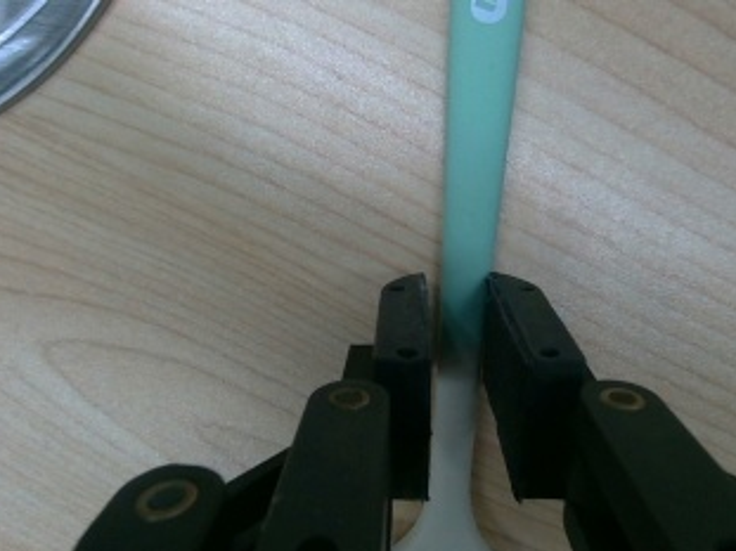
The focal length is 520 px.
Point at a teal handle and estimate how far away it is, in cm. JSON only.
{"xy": [481, 131], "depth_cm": 8.9}
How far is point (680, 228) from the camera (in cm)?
11.0
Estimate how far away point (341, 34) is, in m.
0.11
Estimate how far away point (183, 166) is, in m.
0.11
